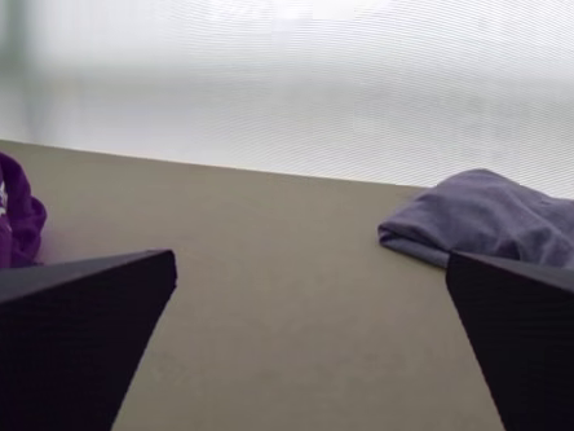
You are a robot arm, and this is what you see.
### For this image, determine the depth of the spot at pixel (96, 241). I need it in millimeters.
425 mm.

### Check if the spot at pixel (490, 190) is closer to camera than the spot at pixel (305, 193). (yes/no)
Yes.

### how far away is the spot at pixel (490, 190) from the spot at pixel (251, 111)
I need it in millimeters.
366 mm.

